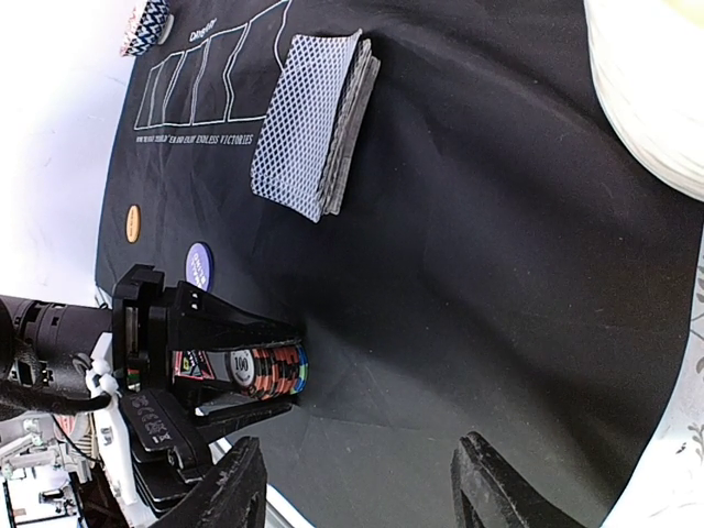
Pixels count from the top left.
Q1. How far would my fingertips travel in a straight line to get to the blue poker chip at (199, 261)? (Unit: metres) Digits only.
A1. 0.252

